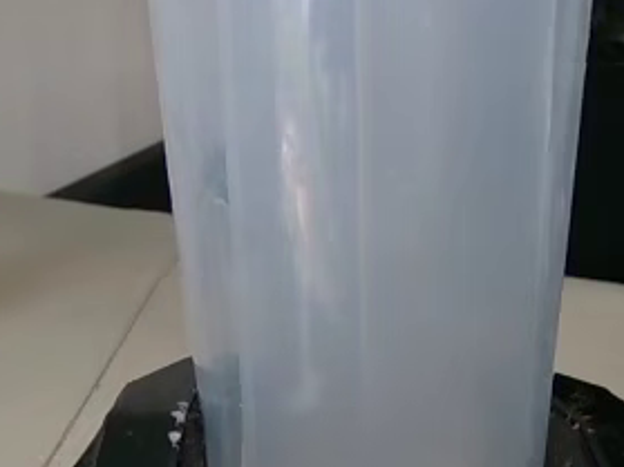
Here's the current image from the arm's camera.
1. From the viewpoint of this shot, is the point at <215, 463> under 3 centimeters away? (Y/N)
N
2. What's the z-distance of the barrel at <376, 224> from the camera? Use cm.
7.0 centimeters.
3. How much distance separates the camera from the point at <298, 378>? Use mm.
About 74 millimeters.
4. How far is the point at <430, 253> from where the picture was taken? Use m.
Somewhere near 0.071 meters.
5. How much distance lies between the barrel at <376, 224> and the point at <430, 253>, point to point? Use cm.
Looks like 0.5 centimeters.
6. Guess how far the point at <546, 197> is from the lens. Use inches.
Approximately 3.0 inches.
